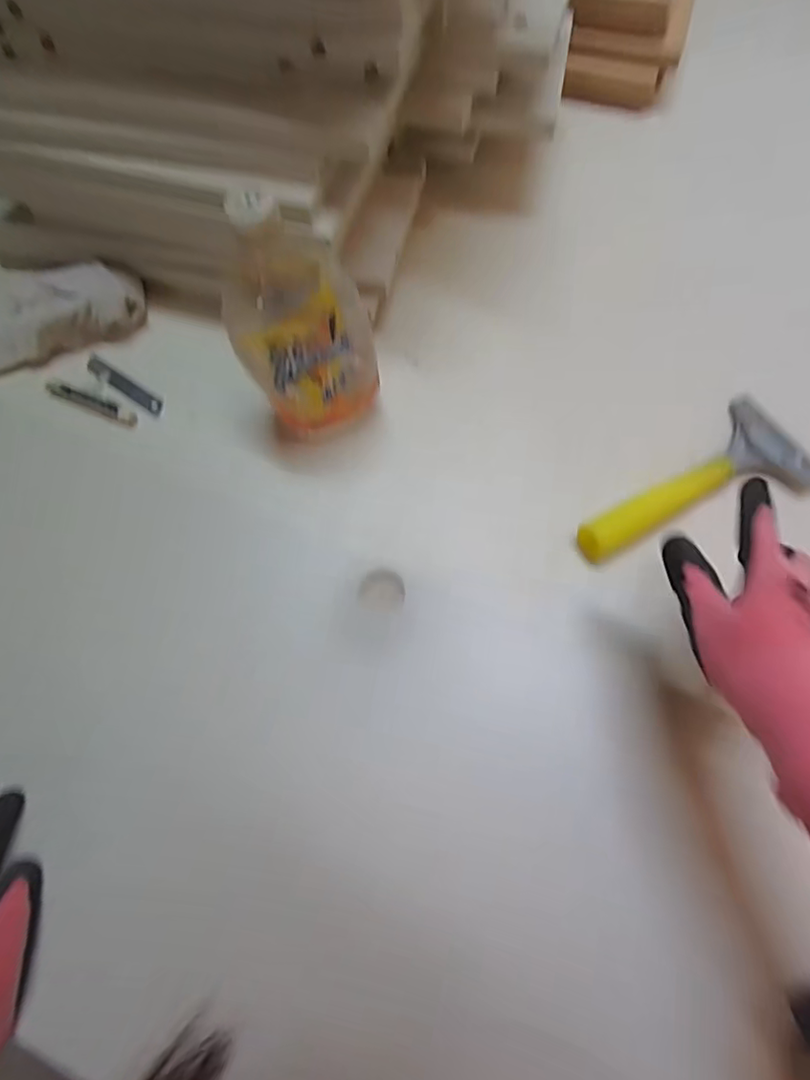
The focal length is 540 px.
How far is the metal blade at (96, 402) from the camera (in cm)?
48.4
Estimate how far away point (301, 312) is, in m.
0.36
